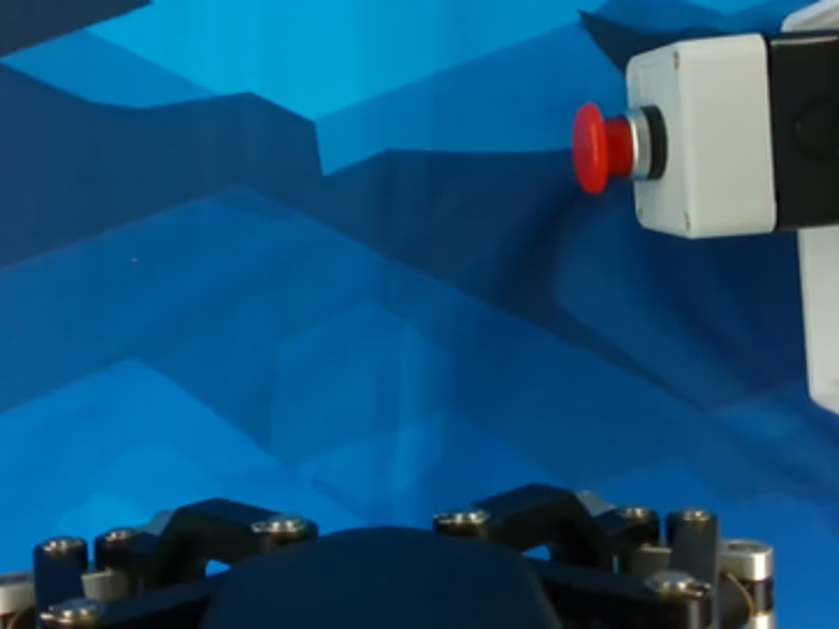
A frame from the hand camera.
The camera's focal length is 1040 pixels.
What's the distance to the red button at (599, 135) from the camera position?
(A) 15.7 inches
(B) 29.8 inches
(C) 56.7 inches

(A) 15.7 inches

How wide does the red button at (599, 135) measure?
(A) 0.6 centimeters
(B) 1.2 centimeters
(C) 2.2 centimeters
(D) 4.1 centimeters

(C) 2.2 centimeters

